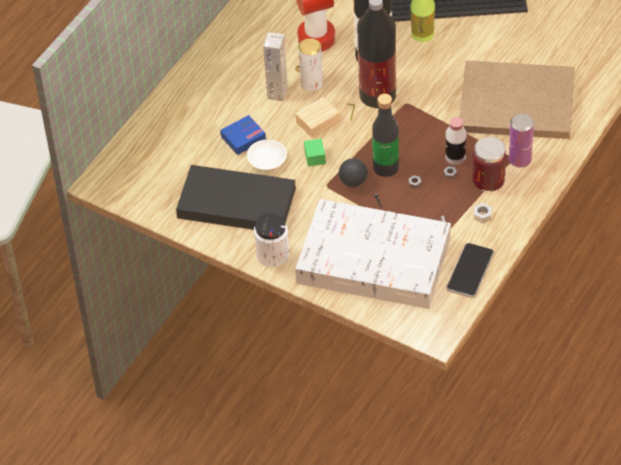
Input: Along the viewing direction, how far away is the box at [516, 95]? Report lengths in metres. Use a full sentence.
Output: The distance from the camera to the box at [516, 95] is 5.2 m.
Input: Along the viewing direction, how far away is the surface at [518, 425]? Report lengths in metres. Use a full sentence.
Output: The distance from the camera to the surface at [518, 425] is 5.6 m.
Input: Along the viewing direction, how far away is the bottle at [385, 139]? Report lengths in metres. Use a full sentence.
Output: The distance from the camera to the bottle at [385, 139] is 5.0 m.
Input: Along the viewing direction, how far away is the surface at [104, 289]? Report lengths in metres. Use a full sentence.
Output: The distance from the camera to the surface at [104, 289] is 5.5 m.
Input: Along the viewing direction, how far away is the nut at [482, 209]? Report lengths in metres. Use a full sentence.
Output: The distance from the camera to the nut at [482, 209] is 5.0 m.
